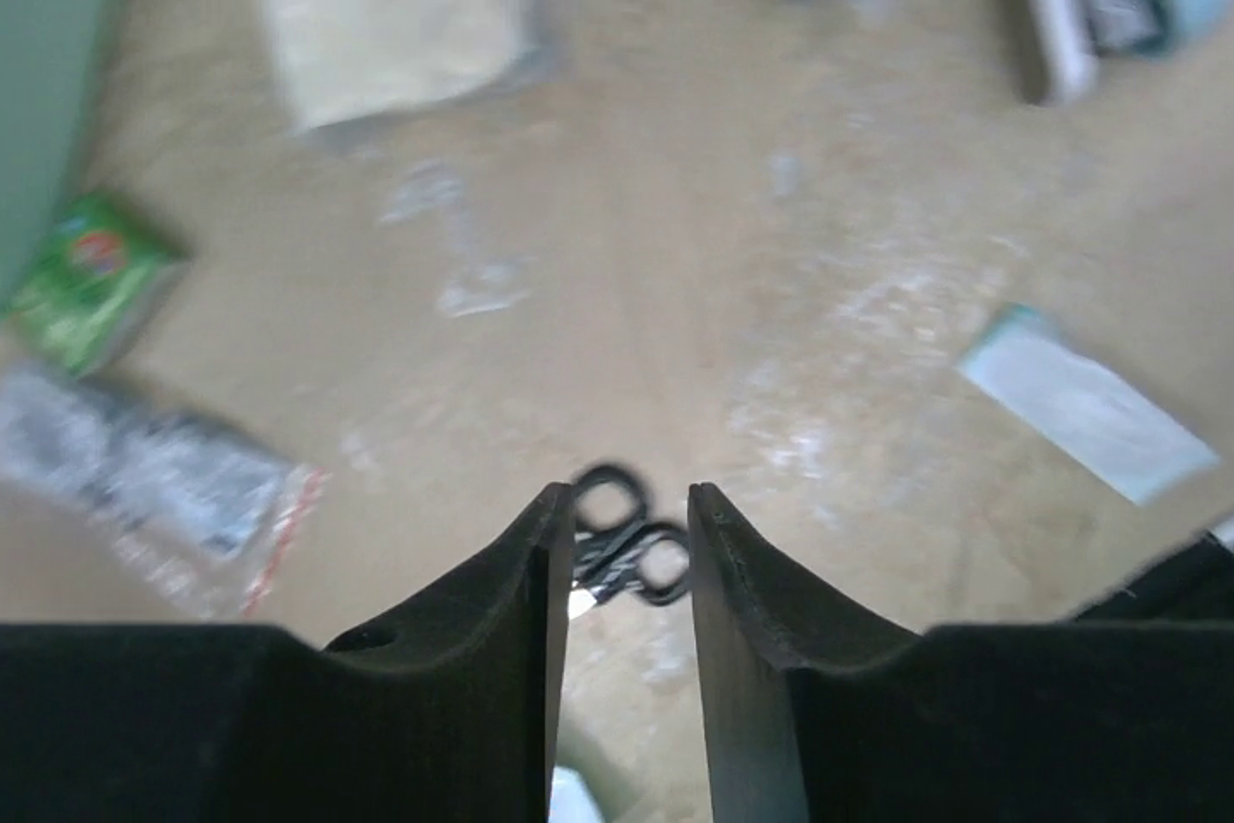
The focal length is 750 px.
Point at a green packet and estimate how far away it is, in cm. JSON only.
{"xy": [88, 275], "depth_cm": 25.6}
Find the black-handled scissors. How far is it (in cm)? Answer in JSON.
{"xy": [628, 540], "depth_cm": 29.0}
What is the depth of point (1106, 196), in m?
0.251
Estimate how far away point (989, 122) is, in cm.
24.6
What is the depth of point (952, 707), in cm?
3.6
